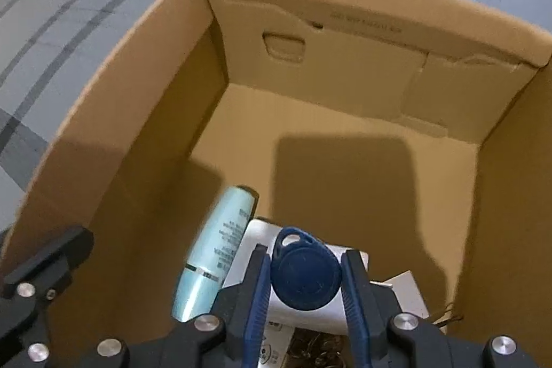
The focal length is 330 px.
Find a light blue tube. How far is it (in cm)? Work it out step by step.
Position in the image: (215, 242)
Opposite edges: (191, 245), (232, 263)
Size in pixels = √((232 − 191)² + (263 − 245)²) = 45 px
Physical size ≈ 2.6 cm
Depth = focal length × physical size ÷ size in pixels = 330 × 2.6 ÷ 45 = 19.1 cm
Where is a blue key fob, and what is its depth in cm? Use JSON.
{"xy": [304, 272], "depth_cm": 11.6}
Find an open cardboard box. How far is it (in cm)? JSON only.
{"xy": [114, 103], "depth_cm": 13.9}
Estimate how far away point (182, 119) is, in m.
0.205
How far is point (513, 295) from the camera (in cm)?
12.5
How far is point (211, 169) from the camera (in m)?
0.227
